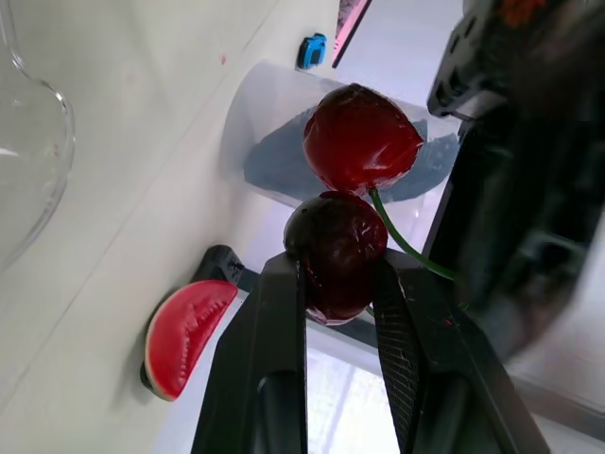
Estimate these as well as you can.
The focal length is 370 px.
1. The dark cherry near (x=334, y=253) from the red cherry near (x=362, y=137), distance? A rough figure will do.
About 3 cm
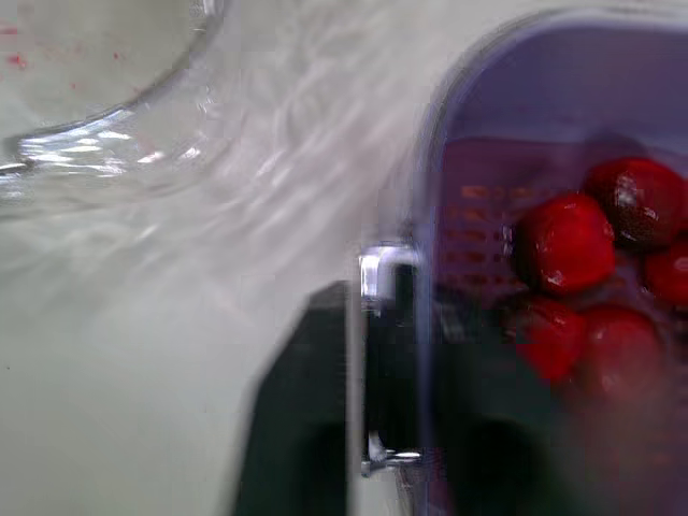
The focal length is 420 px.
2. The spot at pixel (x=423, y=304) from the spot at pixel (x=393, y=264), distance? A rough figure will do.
About 1 cm
